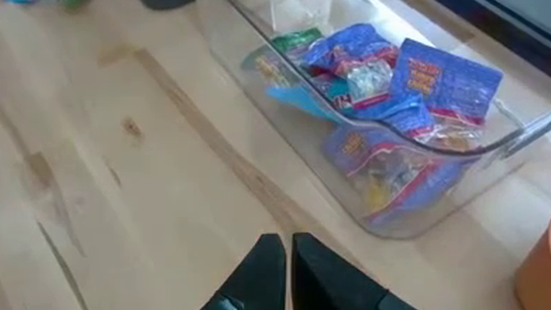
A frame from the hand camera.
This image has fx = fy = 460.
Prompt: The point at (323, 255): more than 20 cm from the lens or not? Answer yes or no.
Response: no

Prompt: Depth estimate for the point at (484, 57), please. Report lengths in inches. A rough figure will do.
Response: roughly 14 in

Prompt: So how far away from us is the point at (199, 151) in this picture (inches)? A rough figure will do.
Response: roughly 12 in

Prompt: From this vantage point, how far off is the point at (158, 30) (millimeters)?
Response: roughly 383 mm

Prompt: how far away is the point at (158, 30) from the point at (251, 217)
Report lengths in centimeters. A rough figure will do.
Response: roughly 19 cm

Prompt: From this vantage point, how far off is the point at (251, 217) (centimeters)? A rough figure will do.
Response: roughly 28 cm

